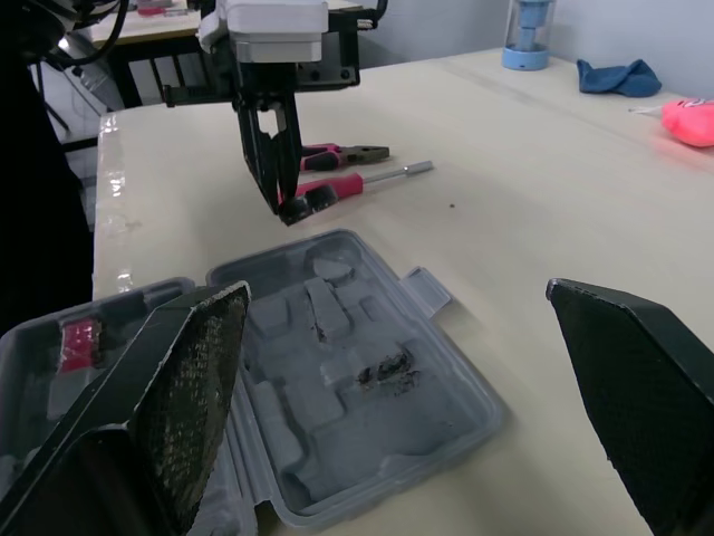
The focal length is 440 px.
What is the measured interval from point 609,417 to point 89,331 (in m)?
0.30

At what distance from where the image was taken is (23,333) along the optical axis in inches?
11.09

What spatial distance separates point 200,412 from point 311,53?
0.19 meters

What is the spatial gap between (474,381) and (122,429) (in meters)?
0.21

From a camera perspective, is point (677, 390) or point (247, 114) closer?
point (677, 390)

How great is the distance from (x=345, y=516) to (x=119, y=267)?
284 mm

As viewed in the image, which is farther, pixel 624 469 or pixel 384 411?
pixel 384 411

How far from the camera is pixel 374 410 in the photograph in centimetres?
23.9

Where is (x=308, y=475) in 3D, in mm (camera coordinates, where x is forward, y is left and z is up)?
(209, 23, -101)

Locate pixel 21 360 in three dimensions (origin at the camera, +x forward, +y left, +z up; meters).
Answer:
(0.275, 0.214, -0.060)

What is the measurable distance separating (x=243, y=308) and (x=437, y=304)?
194 mm

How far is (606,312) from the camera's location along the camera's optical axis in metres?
0.08

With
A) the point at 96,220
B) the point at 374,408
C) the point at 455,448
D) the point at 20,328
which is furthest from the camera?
the point at 96,220

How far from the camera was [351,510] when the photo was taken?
0.19 metres

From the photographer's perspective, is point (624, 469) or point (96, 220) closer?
point (624, 469)

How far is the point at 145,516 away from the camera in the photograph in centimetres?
5.8

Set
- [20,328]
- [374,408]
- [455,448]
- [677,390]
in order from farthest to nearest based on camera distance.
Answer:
[20,328] > [374,408] > [455,448] > [677,390]

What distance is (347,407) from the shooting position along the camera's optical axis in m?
0.24

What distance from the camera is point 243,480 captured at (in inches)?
7.88

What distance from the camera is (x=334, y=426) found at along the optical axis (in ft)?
0.76

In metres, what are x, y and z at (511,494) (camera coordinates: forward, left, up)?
(0.199, -0.073, -0.106)

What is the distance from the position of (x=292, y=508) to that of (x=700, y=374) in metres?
0.18

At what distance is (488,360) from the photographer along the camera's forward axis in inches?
10.23
